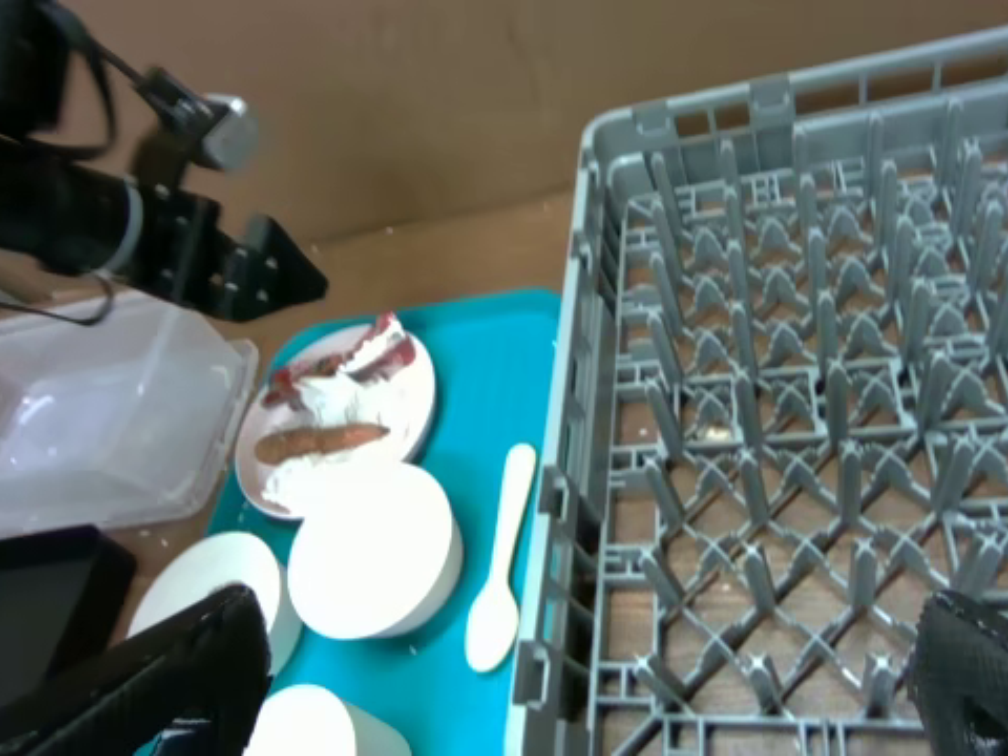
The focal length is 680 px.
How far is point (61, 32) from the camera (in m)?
0.340
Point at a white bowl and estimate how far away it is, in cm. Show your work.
Position in the image: (376, 549)
Edges: (305, 623), (447, 497)
Apparent span = √((447 − 305)² + (623 − 497)²) = 190 px
Physical span ≈ 12.0 cm
Distance from the camera = focal length × physical span / apparent span = 680 × 12.0 / 190 = 42.9 cm
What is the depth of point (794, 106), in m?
0.546
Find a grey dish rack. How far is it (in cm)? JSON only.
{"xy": [811, 471], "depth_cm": 41.8}
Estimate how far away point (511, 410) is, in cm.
54.5
